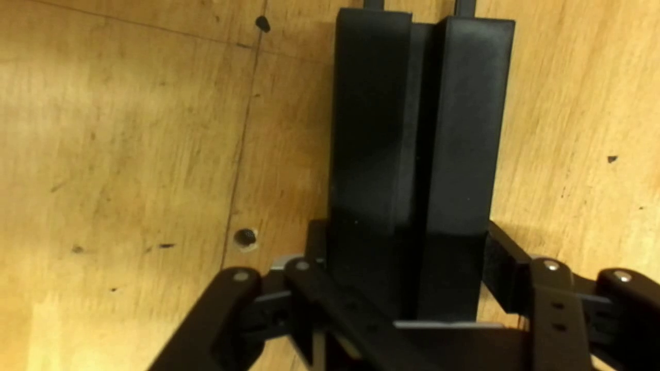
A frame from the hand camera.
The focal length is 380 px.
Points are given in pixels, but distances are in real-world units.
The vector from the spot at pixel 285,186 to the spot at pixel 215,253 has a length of 4.3 centimeters.
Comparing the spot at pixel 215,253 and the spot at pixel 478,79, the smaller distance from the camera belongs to the spot at pixel 478,79.
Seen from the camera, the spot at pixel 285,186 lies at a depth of 16.4 centimeters.
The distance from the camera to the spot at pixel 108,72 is 15.3 centimeters.
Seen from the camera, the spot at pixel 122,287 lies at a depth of 16.6 centimeters.
